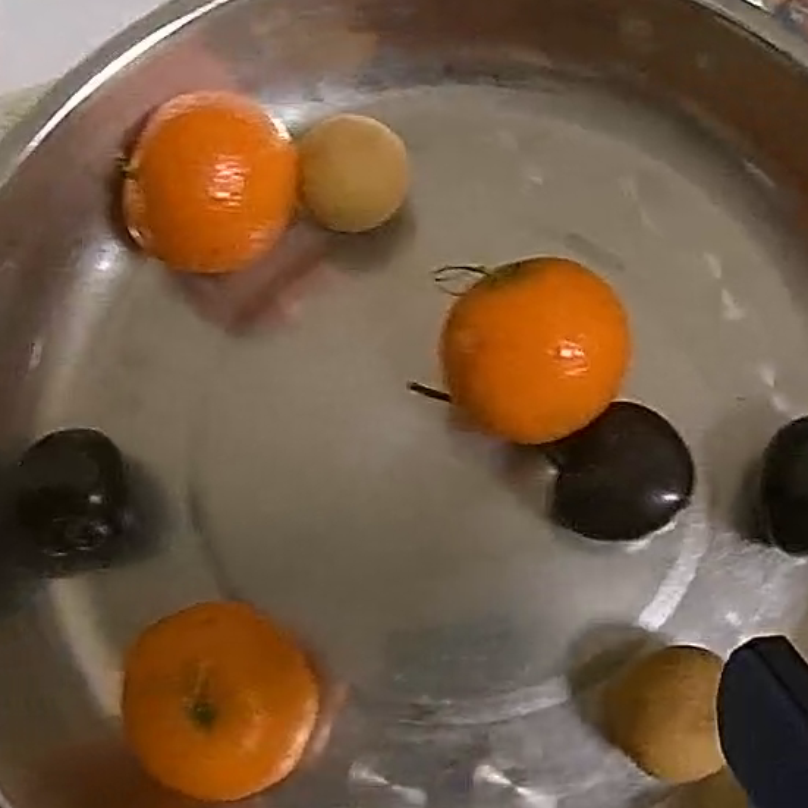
grip width for the dark fruit at <626, 477>: 2.9 cm.
estimated depth of the dark fruit at <626, 477>: 16.1 cm.
